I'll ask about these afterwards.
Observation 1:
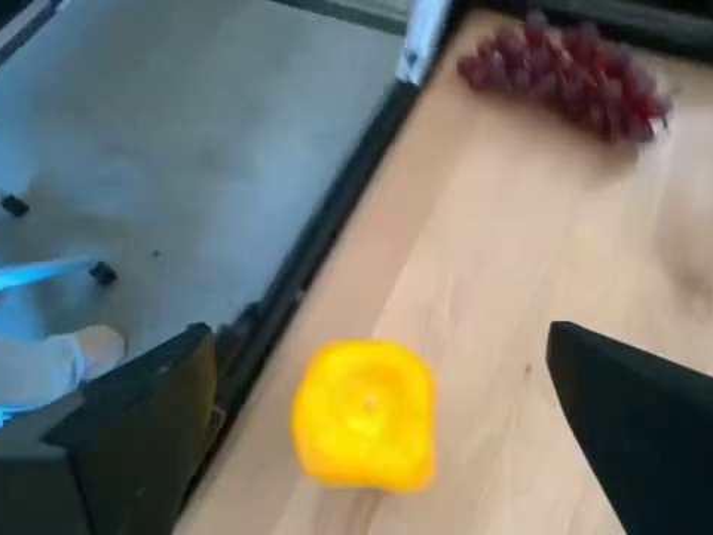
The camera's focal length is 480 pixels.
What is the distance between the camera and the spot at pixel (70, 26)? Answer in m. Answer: 1.68
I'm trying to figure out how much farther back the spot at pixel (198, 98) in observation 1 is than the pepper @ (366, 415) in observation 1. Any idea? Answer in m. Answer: 1.28
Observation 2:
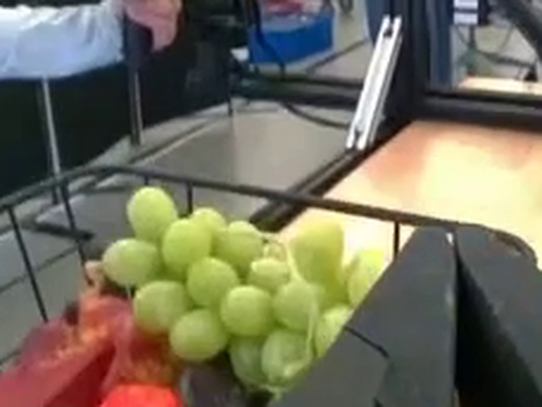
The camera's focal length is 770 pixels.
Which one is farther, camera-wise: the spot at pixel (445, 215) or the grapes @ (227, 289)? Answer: spot at pixel (445, 215)
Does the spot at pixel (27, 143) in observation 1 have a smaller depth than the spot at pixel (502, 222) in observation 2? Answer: no
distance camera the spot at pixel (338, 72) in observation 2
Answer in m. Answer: 0.91
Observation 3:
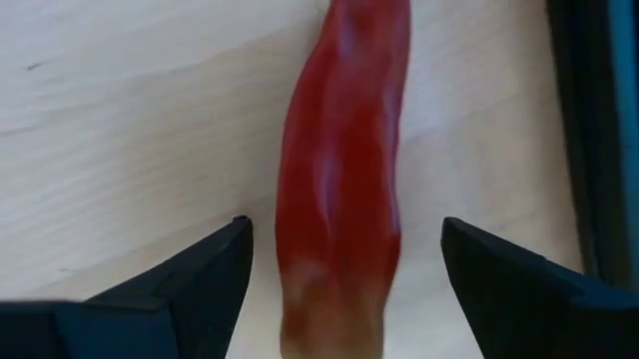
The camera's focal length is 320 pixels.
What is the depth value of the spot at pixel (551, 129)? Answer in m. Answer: 0.12
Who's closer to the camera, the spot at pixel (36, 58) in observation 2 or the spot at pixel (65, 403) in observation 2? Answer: spot at pixel (65, 403) in observation 2
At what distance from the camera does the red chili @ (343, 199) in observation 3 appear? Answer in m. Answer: 0.09
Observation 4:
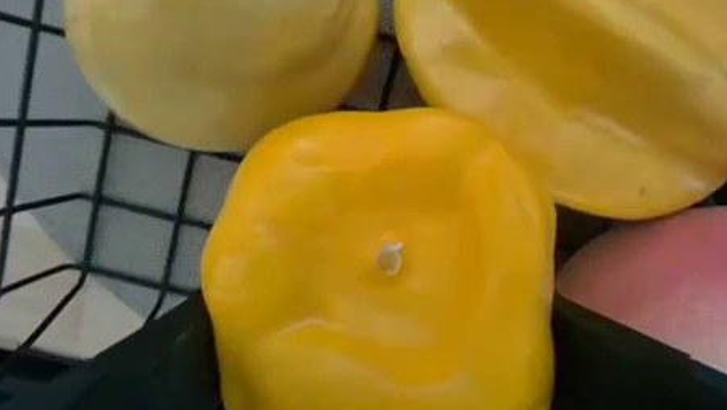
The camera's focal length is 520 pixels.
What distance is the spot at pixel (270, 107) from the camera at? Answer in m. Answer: 0.12
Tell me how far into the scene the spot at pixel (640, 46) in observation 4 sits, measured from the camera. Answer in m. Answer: 0.12
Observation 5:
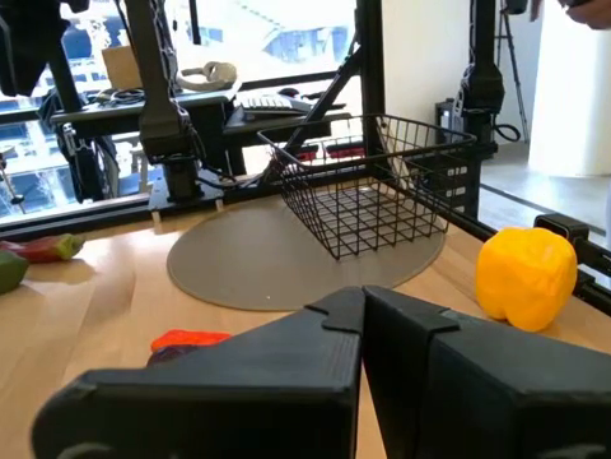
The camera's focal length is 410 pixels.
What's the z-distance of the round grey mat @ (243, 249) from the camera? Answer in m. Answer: 0.57
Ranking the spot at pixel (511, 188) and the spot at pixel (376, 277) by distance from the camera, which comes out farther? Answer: spot at pixel (511, 188)
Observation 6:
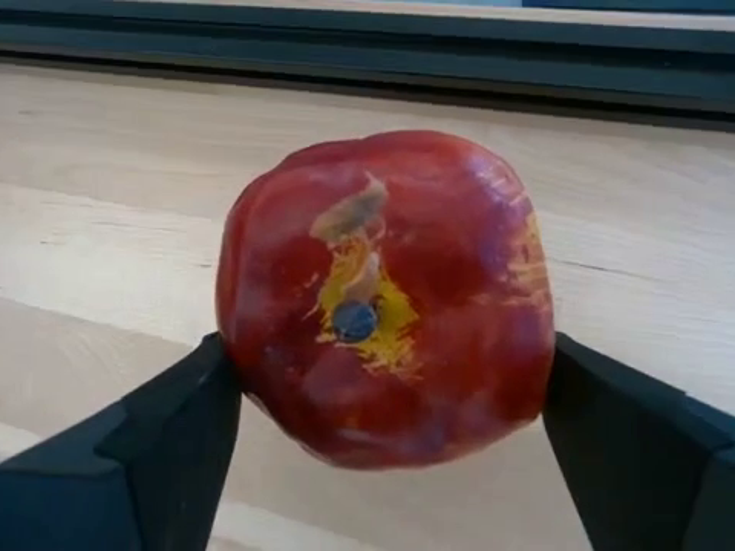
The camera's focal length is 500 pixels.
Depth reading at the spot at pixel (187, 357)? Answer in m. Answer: 0.09
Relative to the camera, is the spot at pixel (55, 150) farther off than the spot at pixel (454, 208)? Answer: yes
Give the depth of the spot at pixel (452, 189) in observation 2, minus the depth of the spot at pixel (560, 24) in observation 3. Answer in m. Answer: 0.53
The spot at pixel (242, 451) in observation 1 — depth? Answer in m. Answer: 0.28
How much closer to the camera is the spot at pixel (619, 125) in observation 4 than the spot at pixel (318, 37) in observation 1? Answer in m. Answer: 1.48
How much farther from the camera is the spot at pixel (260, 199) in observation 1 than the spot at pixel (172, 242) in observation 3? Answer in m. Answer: 1.20
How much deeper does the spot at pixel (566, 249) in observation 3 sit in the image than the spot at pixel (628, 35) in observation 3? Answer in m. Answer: 0.03
